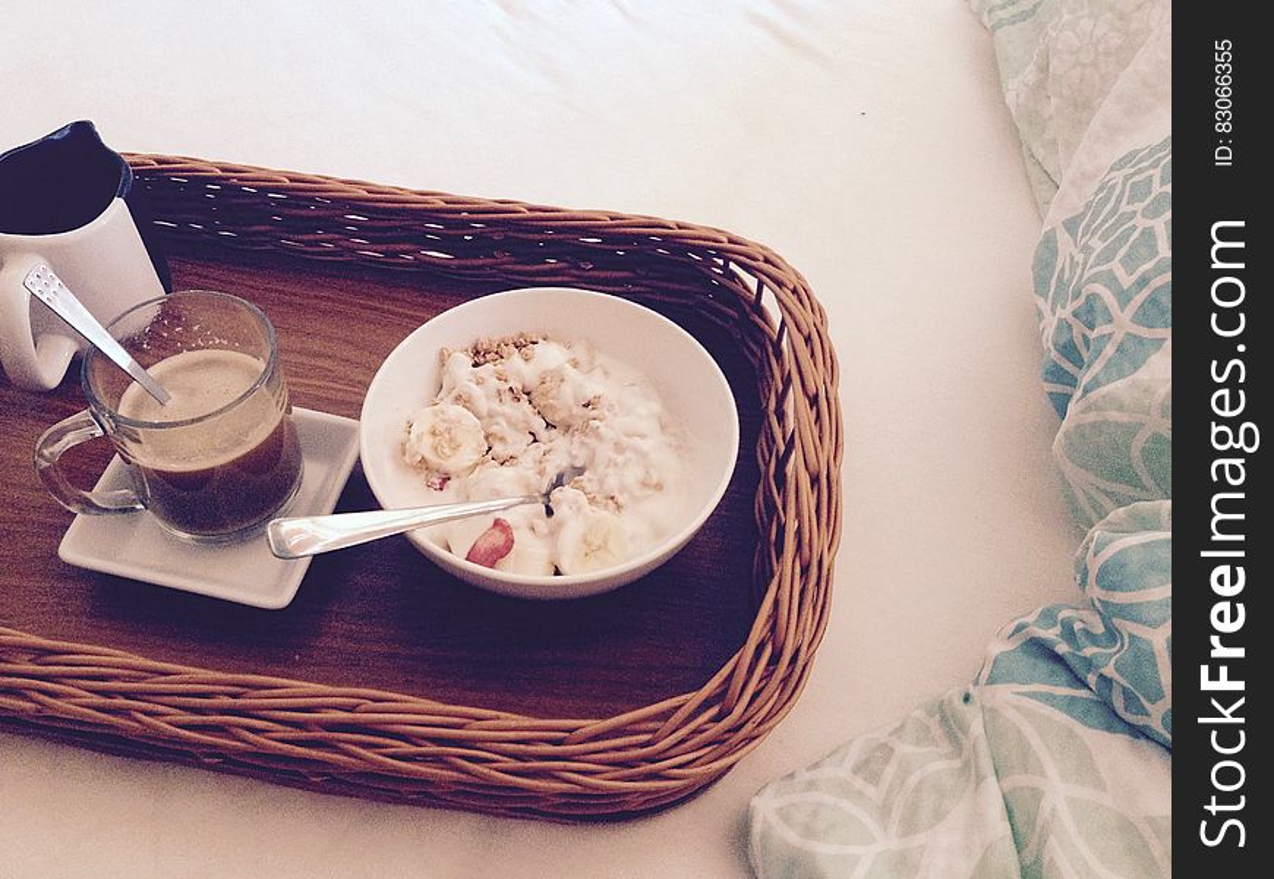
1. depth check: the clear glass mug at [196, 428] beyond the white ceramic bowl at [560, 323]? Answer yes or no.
no
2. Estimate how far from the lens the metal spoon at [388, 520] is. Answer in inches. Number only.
21.7
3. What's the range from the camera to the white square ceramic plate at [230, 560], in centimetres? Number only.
58.1
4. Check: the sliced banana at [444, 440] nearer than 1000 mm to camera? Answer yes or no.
yes
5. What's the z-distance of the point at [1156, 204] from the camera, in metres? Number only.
0.644
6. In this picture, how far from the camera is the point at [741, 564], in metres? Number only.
0.597
